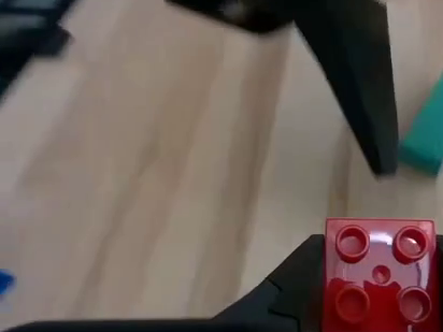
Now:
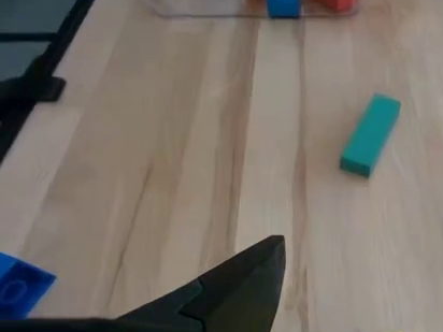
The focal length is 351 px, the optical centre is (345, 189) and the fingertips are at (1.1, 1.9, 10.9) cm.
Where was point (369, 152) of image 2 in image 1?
[438, 141]
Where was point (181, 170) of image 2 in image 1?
[188, 149]
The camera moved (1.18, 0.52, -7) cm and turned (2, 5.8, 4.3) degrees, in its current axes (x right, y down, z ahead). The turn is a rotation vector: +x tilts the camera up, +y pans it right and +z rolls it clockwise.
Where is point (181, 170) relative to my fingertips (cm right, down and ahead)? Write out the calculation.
In image 1: (188, 149)
Lens distortion: small
With the camera's turn undone = (188, 149) rotated by (-2, -5.8, -4.3) degrees = (141, 173)
Shift in x = 141 - 181 = -40 px
Pixels from centre = 141 - 345 = -204 px
Depth = (focal length * move right - pixels from centre * move ahead) / shift = (351 * 1.18 - (-204) * (-7)) / (-40) = (414.18 - 1428) / (-40) = -1013.82 / (-40) = 25.3 cm
Right of the camera = (x - centre x) * depth / focal length = (181 - 345) * 25.3 / 351 = -11.8 cm
Down from the camera = (y - centre y) * depth / focal length = (170 - 189) * 25.3 / 351 = -1.4 cm
Offset = (right, down, depth) - fingertips = (-11.8, -1.4, 25.3) - (1.1, 1.9, 10.9) = (-12.9, -3.3, 14.4) cm
Would the fingertips close on that exact spot? no
